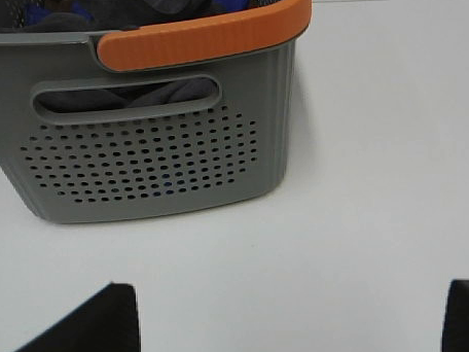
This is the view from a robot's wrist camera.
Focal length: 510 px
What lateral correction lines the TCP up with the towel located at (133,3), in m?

0.128 m left

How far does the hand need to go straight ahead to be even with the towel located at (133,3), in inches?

around 14.2 in

